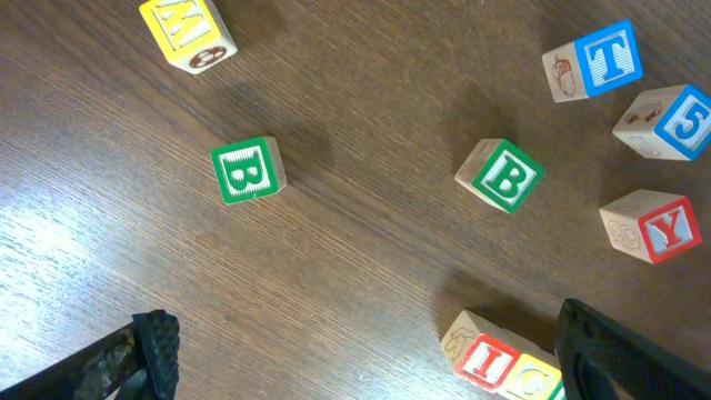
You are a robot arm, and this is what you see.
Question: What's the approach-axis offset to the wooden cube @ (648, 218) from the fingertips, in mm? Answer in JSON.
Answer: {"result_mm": 104}

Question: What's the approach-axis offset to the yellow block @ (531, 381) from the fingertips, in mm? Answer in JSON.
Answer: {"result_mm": 73}

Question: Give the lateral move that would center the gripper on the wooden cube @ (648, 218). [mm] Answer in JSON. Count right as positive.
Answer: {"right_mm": 164}

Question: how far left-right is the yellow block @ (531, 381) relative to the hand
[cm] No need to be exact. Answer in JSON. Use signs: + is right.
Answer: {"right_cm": 11}

